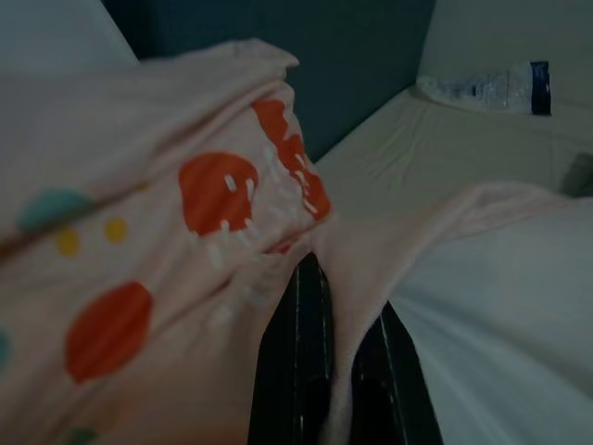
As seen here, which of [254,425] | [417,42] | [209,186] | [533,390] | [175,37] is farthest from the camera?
[417,42]

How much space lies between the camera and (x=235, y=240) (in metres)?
0.277

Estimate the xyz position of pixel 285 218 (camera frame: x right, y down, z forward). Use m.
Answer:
(-0.011, -0.002, 0.317)

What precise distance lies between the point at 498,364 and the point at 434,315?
24 mm

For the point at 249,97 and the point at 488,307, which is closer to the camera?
the point at 488,307

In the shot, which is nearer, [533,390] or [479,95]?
[533,390]

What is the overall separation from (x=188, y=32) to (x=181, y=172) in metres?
0.210

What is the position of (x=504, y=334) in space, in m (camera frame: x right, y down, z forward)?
(0.066, 0.037, 0.122)

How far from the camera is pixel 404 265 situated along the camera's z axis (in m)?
0.086

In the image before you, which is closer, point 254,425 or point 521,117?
point 254,425

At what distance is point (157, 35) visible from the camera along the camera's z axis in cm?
38.8

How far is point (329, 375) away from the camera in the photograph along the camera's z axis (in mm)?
68

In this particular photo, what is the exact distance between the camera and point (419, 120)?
94.4 centimetres

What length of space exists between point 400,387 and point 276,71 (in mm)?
326

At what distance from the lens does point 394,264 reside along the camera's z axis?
0.087 metres

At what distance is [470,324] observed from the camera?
121mm

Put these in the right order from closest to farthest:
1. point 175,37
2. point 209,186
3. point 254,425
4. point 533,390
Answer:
point 254,425 → point 533,390 → point 209,186 → point 175,37

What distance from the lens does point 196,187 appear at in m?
0.265

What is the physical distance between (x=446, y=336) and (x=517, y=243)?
0.045 meters

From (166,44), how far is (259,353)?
40.4cm

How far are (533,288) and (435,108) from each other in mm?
960

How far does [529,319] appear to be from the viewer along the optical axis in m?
0.126

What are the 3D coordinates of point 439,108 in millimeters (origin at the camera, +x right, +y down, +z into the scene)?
(369, -298, 994)
